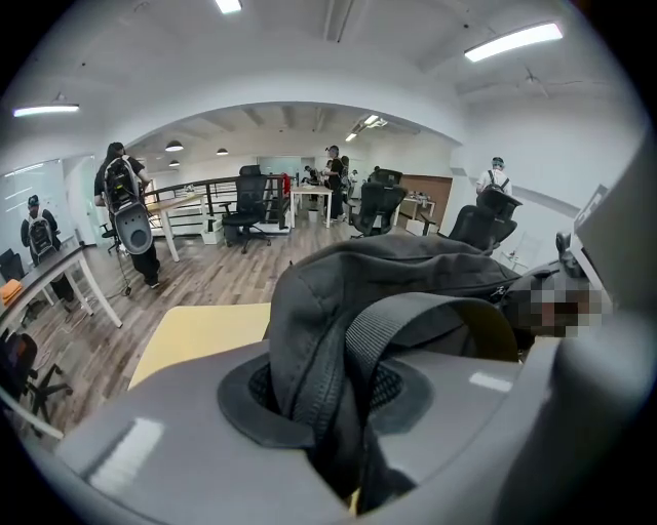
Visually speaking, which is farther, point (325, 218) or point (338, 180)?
point (325, 218)

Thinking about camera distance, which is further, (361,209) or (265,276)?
(361,209)

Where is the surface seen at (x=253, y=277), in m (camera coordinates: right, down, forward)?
(-0.767, 0.184, 1.561)

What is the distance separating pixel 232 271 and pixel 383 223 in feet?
6.280

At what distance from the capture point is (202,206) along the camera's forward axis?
7.050 feet

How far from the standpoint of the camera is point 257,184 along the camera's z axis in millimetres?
2045

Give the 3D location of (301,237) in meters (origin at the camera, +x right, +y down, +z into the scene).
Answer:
(-0.410, -0.394, 2.631)

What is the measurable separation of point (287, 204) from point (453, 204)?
373.5 centimetres

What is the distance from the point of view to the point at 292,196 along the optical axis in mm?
2798

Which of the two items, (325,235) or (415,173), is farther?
(415,173)

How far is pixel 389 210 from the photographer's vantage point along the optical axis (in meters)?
1.775

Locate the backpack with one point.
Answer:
(410, 276)

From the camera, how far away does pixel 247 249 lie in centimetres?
209.8

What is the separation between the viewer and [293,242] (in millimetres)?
2415

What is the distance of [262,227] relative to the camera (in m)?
2.685

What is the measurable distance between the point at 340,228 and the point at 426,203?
251.6cm

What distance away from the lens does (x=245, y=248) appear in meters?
2.052

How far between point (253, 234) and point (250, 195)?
0.629 m
